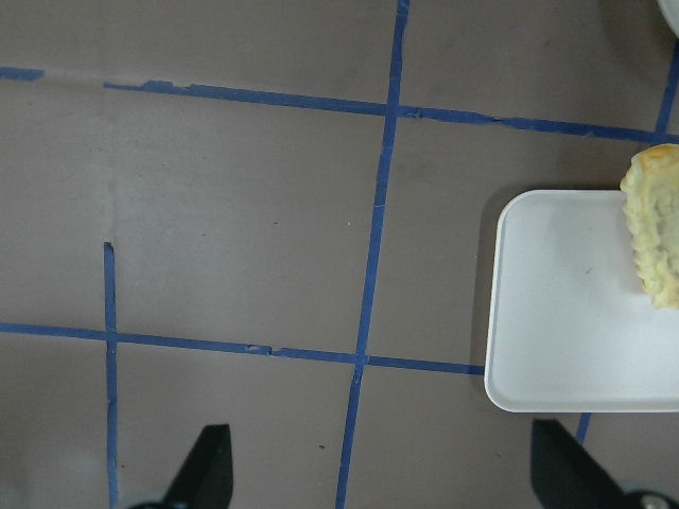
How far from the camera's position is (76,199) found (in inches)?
17.69

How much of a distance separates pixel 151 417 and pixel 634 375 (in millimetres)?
491

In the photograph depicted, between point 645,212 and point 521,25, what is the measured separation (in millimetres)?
185

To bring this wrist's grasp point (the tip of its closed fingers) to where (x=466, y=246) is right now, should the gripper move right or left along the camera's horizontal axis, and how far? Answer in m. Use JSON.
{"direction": "right", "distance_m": 0.104}

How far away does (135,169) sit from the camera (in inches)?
17.41

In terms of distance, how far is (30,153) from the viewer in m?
0.44

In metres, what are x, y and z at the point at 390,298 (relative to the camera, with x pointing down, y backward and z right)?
(0.042, -0.473, 0.047)

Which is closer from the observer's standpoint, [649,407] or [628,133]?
[628,133]

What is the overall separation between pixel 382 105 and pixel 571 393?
340 mm

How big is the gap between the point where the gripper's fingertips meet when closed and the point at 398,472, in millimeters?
404

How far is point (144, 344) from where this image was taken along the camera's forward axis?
1.594ft

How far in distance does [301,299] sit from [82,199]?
0.22 metres

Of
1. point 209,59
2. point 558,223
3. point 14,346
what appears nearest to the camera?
point 209,59

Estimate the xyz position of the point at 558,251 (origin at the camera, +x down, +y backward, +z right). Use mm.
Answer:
(-3, -459, 202)

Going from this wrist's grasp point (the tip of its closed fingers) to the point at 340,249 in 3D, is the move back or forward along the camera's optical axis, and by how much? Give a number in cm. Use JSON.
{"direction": "forward", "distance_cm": 30.1}

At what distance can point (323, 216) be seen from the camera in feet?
1.49

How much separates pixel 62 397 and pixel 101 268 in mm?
148

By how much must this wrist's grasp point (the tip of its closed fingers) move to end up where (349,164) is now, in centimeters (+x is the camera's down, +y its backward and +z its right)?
(-13.8, -28.1, -0.5)

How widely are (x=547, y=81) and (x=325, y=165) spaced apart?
0.673ft

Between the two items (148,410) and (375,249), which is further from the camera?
(148,410)

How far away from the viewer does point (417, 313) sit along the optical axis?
18.78 inches

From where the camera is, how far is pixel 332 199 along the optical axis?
450 millimetres

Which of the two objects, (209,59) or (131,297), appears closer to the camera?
(209,59)

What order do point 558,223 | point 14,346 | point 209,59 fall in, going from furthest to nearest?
point 14,346 > point 558,223 > point 209,59

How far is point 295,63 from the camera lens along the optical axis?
16.54 inches

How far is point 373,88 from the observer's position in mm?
425

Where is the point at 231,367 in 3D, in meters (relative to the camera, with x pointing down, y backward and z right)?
(0.113, -0.492, -0.110)
